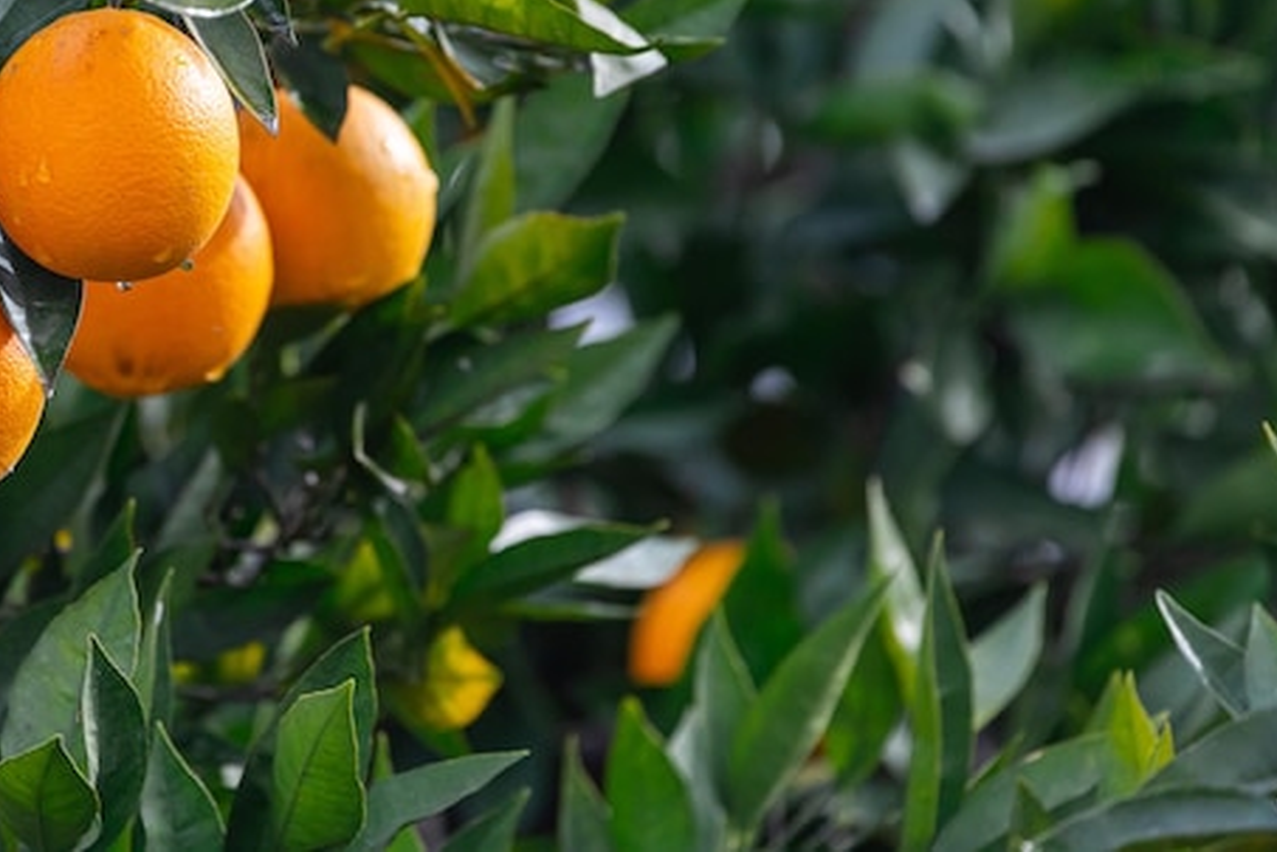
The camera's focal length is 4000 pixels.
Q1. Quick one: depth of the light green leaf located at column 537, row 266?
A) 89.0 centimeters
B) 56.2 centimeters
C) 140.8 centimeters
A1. C

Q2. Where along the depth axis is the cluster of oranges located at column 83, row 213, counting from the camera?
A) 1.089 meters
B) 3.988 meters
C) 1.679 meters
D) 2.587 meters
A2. A

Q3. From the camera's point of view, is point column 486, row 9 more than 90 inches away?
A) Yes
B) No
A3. B

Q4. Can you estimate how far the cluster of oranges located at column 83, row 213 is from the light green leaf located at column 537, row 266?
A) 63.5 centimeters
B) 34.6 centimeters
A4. B

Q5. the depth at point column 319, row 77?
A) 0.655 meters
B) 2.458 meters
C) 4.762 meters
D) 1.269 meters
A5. D

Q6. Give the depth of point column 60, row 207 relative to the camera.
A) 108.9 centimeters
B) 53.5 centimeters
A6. A

